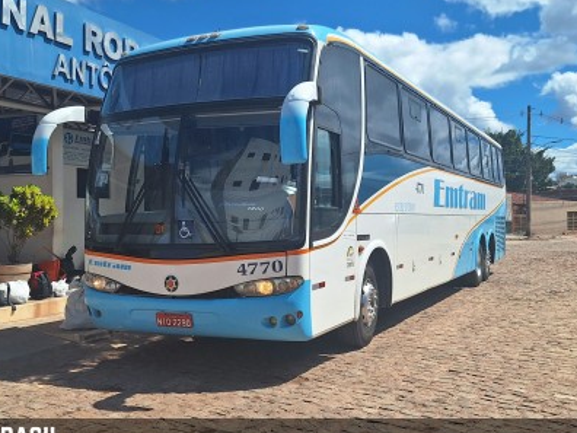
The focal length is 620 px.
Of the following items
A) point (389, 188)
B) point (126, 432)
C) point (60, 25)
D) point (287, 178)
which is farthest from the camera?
point (60, 25)

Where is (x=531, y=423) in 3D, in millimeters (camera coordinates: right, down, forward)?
(1902, 1620, 4863)

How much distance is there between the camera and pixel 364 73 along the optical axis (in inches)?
297

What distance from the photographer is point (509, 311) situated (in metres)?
10.5

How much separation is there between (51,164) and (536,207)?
50320mm

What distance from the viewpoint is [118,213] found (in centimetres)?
648

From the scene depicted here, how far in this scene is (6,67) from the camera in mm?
10118

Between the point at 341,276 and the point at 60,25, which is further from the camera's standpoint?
the point at 60,25

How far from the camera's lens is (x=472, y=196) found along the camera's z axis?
43.5 ft

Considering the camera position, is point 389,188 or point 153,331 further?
point 389,188

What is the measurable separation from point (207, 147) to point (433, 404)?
3185 millimetres

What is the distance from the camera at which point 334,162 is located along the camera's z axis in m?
6.64

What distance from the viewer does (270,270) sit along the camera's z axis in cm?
590

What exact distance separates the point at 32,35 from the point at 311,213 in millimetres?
7086

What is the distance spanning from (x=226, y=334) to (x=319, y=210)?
4.97 feet

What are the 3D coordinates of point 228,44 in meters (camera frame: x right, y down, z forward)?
(-0.64, -1.81, 6.53)

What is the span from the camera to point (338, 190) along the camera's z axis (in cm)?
669

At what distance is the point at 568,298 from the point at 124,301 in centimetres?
910

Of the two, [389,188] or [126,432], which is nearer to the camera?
[126,432]

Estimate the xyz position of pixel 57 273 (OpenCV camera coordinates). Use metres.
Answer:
(-4.22, 1.03, 11.53)

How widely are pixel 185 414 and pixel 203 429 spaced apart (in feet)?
1.38

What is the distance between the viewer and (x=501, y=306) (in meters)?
11.0

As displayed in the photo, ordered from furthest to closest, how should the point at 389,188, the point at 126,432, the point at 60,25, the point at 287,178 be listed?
the point at 60,25 → the point at 389,188 → the point at 287,178 → the point at 126,432
